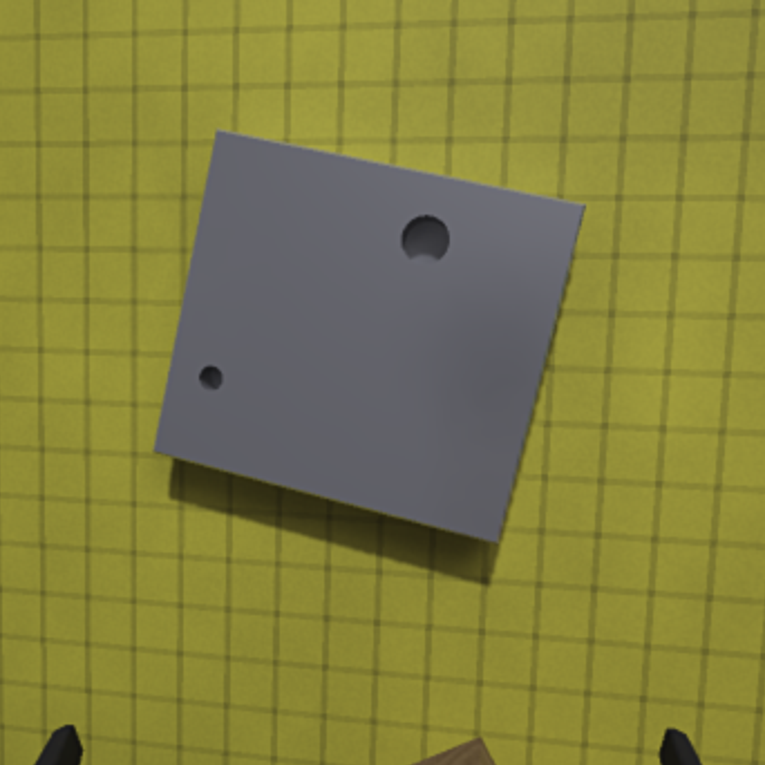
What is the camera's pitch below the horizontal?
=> roughly 81 degrees
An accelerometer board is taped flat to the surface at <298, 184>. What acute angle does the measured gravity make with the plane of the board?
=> roughly 90 degrees
